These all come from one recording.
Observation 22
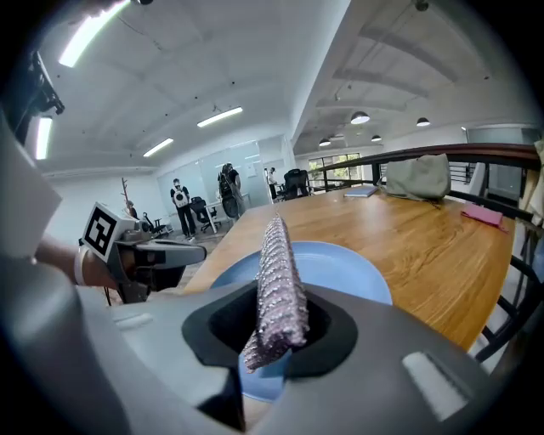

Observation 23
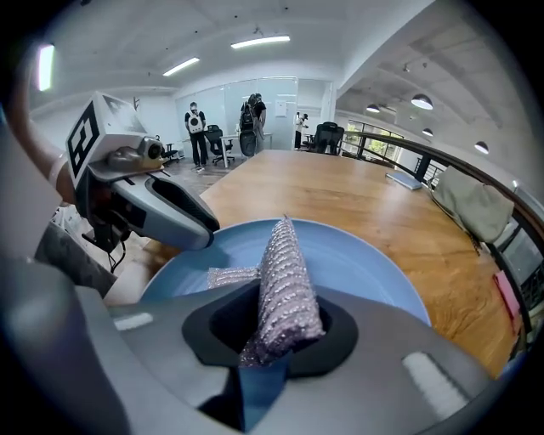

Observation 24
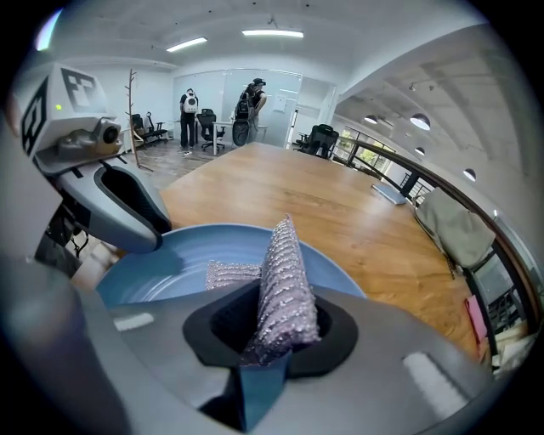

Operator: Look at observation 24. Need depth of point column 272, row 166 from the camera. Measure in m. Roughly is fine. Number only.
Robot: 0.4
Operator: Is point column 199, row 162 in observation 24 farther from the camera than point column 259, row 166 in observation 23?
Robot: Yes
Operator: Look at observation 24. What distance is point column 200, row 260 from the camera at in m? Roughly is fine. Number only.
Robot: 0.1
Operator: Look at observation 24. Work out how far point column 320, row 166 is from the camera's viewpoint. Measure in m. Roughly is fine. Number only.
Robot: 0.5
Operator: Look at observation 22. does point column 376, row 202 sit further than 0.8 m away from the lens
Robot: No
